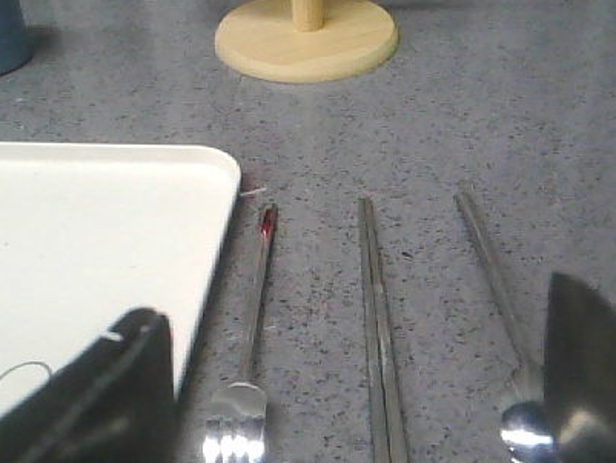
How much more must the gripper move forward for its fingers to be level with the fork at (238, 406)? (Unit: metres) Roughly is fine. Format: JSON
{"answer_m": 0.16}

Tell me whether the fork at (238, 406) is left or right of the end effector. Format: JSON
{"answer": "left"}

